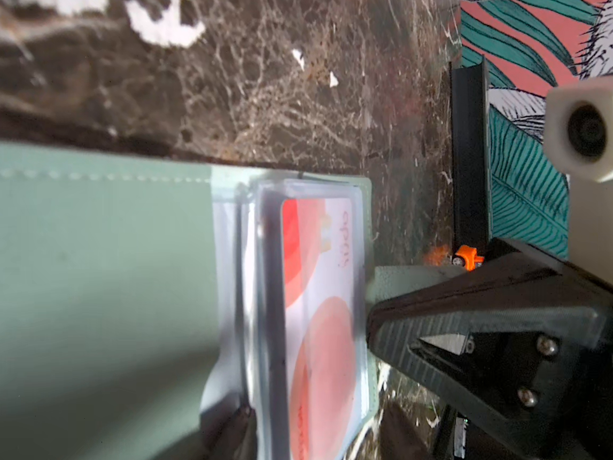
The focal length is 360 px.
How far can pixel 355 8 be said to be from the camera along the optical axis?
0.571ft

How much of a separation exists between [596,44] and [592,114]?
22.10 inches

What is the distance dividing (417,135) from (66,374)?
275 mm

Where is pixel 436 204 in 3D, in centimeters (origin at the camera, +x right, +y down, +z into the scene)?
(13.0, -2.5, 35.4)

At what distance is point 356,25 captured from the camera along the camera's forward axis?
17.6 cm

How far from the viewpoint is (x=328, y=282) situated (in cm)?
12.7

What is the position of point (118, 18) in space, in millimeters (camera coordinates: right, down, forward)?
(-36, -39, 70)

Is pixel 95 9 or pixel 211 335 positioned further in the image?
pixel 211 335

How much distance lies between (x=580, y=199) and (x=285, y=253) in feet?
0.438

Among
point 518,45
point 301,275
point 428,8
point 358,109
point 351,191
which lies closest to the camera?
point 301,275

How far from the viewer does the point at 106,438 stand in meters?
0.065

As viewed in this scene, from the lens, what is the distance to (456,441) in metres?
0.361

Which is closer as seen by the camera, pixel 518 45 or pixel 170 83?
pixel 170 83

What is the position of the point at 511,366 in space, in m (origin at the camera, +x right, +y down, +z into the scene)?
(0.083, 0.052, 0.146)

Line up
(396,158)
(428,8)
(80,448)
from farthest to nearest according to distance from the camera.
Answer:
(428,8) → (396,158) → (80,448)

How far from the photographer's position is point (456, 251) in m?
0.451

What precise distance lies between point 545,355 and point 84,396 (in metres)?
0.146

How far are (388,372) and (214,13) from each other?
194mm

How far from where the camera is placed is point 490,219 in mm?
442

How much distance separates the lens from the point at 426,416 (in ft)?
0.990

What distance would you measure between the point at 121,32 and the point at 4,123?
0.028 meters

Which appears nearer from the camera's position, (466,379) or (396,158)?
(466,379)

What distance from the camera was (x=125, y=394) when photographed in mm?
68
